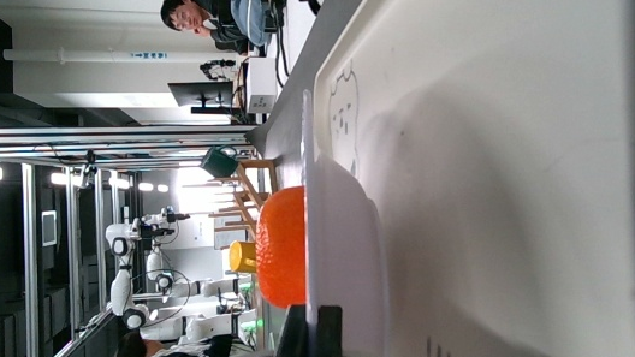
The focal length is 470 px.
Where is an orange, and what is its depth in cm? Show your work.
Position in the image: (283, 245)
Opposite edges: (279, 190), (281, 308)
Apparent size = sqrt((281 - 279)**2 + (308 - 190)**2) = 118 px
Real size ~ 5.7 cm
Depth = focal length * real size / apparent size = 470 * 5.7 / 118 = 22.7 cm
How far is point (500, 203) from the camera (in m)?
0.153
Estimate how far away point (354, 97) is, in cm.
34.7
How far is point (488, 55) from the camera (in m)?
0.158
